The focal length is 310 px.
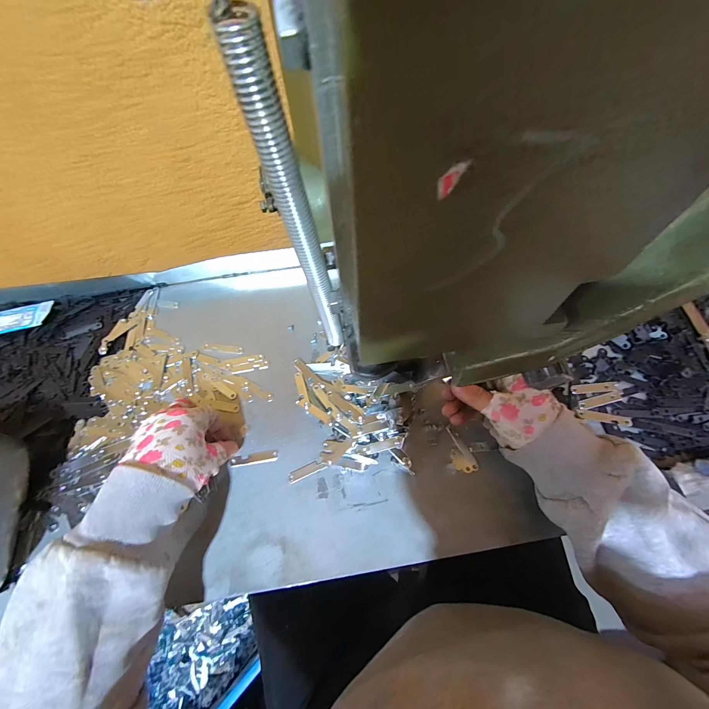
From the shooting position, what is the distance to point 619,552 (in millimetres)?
256

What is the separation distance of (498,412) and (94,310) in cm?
53.5

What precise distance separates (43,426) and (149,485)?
9.25 inches

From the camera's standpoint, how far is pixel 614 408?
1.153 feet

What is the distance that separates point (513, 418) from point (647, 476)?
102 mm

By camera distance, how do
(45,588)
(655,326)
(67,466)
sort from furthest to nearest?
1. (655,326)
2. (67,466)
3. (45,588)

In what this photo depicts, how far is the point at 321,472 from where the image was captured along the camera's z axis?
1.106 feet

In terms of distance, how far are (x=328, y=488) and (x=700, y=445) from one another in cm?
40.0

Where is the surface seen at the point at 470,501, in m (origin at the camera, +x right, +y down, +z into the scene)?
(0.121, 0.153, 0.320)

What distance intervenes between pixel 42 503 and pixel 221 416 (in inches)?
8.25

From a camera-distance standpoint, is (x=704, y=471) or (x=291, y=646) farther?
(x=291, y=646)

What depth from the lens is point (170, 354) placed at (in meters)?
0.405

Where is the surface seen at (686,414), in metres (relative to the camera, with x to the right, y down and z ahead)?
(0.368, 0.067, 0.339)

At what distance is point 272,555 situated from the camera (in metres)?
0.304

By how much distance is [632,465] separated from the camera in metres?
0.244

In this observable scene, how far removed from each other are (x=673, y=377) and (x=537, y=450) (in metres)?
0.238

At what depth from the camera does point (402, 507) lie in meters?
0.320

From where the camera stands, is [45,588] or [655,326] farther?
[655,326]

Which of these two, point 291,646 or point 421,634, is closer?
point 421,634

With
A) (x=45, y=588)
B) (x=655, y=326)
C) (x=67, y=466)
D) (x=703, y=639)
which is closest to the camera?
(x=45, y=588)

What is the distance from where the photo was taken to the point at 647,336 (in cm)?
38.0

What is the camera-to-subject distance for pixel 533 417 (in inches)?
10.53

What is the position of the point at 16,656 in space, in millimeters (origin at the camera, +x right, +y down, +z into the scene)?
(-195, 174, 177)
